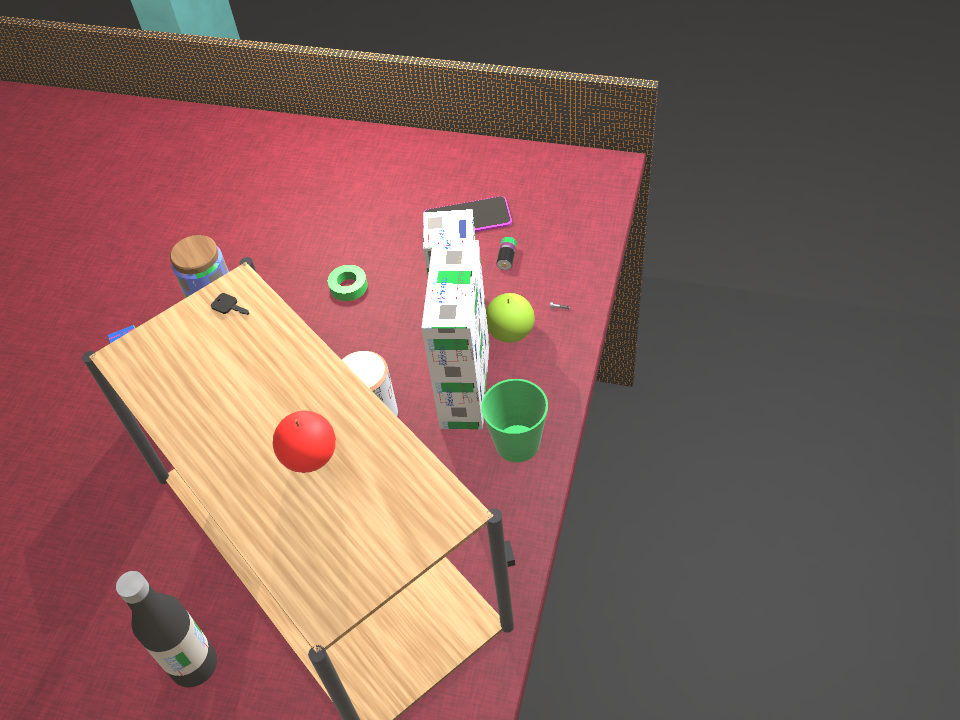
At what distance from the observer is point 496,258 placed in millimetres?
1657

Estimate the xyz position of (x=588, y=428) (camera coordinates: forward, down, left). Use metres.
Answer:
(2.269, 0.152, -0.241)

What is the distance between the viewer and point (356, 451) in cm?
111.0

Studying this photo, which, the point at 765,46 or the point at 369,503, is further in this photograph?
the point at 765,46

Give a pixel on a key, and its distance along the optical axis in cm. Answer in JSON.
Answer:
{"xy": [227, 304], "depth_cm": 124.9}

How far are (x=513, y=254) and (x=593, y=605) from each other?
2.543ft

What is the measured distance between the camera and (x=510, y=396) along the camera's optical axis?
1411 mm

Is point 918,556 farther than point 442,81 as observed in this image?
Yes

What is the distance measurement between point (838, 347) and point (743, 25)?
4.087 feet

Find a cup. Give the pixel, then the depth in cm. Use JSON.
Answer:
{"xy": [515, 415], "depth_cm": 143.9}

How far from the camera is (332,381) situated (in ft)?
3.840

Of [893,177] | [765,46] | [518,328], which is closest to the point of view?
[518,328]

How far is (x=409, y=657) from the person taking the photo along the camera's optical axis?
125.4 cm

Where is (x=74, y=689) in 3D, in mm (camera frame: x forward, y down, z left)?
(1267, 408, 502)

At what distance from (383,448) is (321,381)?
12.2 centimetres

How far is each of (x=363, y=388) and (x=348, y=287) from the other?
48.3 centimetres

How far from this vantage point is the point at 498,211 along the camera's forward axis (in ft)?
5.610

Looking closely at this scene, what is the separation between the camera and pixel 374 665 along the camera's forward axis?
4.105 feet

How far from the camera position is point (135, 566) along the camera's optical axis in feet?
4.476
